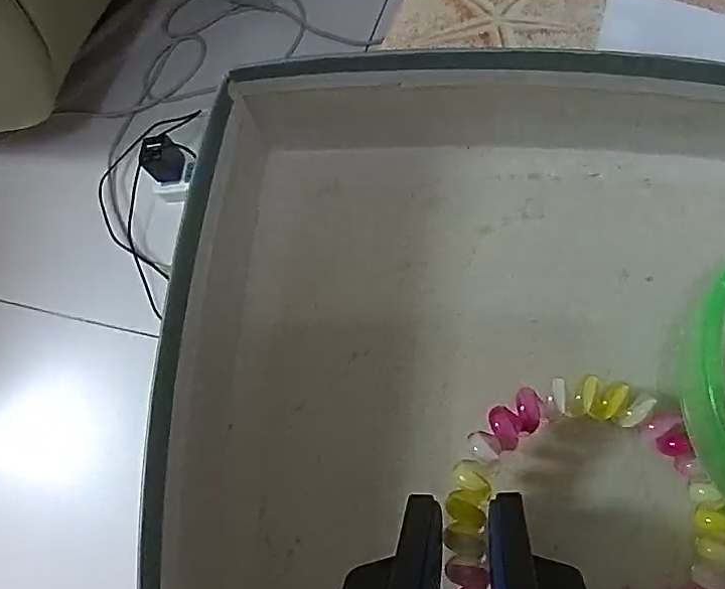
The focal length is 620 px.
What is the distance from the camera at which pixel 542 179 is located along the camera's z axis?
0.515 feet

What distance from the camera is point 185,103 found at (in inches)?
37.36

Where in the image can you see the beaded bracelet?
[704, 523]

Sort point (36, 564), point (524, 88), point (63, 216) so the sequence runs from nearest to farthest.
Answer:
1. point (524, 88)
2. point (36, 564)
3. point (63, 216)

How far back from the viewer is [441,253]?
0.156 metres

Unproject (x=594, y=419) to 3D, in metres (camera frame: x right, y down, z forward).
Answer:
(0.052, 0.028, 0.132)

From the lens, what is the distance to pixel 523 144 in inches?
6.30

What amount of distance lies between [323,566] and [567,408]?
6.8 cm

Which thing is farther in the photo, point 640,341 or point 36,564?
point 36,564

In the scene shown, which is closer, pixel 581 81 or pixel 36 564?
pixel 581 81

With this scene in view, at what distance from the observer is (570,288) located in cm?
14.6

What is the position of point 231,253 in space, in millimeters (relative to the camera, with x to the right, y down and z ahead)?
(-33, -11, 155)

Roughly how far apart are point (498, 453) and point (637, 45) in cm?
13.3

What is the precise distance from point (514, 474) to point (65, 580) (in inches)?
33.81

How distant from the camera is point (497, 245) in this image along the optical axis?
0.153 m

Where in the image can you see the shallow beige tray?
(301, 291)

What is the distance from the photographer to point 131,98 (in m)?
0.983

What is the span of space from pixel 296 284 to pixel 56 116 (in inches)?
42.28

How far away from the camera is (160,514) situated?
0.387 ft
